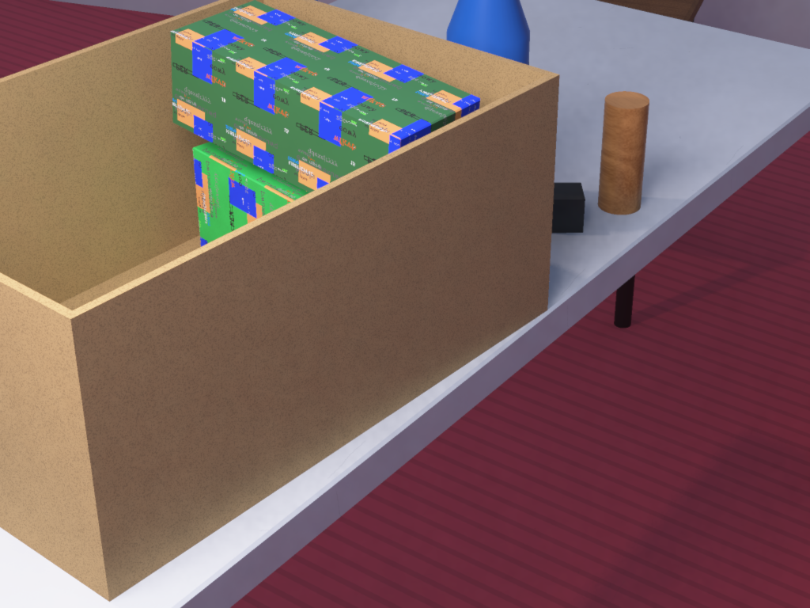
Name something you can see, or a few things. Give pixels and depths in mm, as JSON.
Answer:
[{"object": "box", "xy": [300, 95], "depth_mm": 925}, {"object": "block", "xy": [568, 207], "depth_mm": 1110}]

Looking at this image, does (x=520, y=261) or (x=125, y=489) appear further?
(x=520, y=261)

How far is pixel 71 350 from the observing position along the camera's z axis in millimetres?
703

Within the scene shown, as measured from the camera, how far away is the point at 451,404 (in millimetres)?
951

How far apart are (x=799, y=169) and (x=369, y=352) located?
227.8 cm

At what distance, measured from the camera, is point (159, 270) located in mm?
730

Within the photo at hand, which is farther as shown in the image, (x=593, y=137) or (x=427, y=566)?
(x=427, y=566)

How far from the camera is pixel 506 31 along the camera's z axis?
3.499 ft

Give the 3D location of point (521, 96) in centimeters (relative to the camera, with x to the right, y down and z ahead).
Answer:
(7.0, -12.5, 91.5)

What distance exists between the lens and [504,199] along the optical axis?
0.938 m

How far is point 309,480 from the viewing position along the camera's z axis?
0.866 m

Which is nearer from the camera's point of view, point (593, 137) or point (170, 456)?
point (170, 456)

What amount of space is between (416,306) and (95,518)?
0.244m

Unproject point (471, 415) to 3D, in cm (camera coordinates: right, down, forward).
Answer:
(9.9, 16.7, 227.7)

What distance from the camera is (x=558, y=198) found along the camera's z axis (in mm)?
1108

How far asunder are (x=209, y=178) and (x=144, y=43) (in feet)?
0.325

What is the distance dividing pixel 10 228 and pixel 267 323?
0.847 feet

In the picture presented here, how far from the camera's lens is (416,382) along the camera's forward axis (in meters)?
0.931
